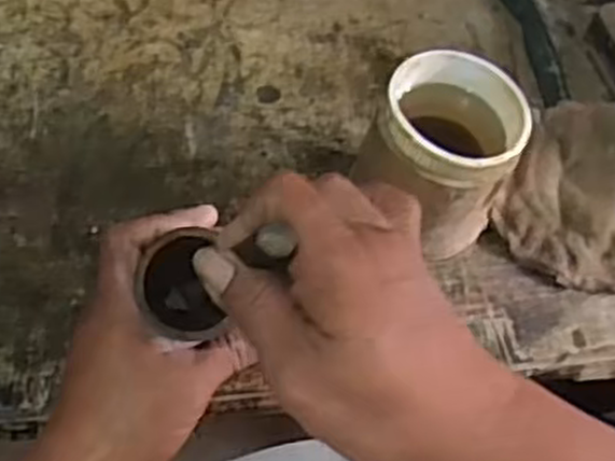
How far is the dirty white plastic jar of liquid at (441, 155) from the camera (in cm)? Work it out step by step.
Edges: (512, 78), (424, 254)
Actual size ≈ 13.9 cm
Size in pixels = √((512 − 424)² + (254 − 78)²) = 197 px
Focal length ≈ 860 px
Distance from the camera = focal length × actual size ÷ size in pixels = 860 × 13.9 ÷ 197 = 60.7 cm
